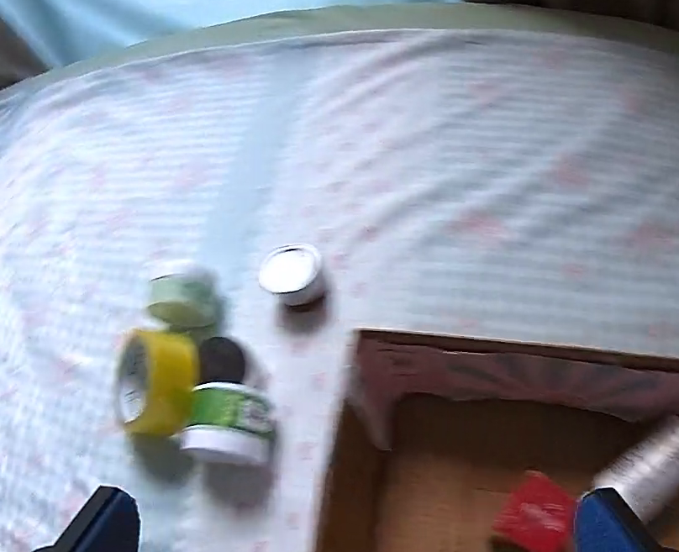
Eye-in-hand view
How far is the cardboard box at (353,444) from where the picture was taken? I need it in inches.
Around 13.2 in
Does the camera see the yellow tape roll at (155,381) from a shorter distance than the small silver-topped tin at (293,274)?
Yes
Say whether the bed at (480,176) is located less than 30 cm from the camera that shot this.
No
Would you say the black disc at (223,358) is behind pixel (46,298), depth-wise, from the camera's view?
No
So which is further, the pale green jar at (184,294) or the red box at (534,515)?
The pale green jar
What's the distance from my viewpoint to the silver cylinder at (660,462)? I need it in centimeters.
Around 29.2 cm
